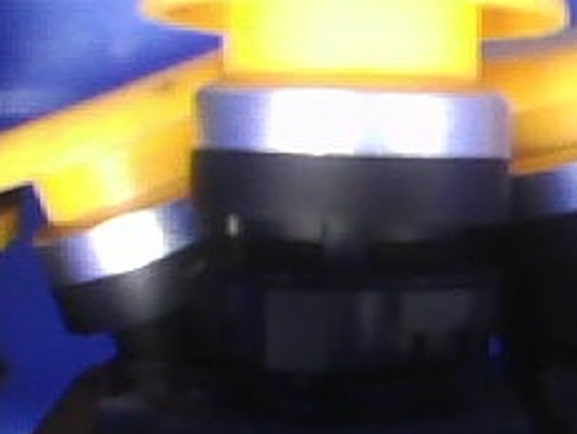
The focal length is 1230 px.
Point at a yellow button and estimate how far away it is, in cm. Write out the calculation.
Location: (309, 11)
Endpoints: (141, 6), (565, 15)
Span in pixels = √((565 - 141)² + (15 - 6)²) = 424 px
True span ≈ 3.7 cm
Distance = focal length × true span / span in pixels = 1230 × 3.7 / 424 = 10.7 cm
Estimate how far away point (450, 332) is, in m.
0.105
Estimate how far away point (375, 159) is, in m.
0.100
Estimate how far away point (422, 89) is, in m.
0.101
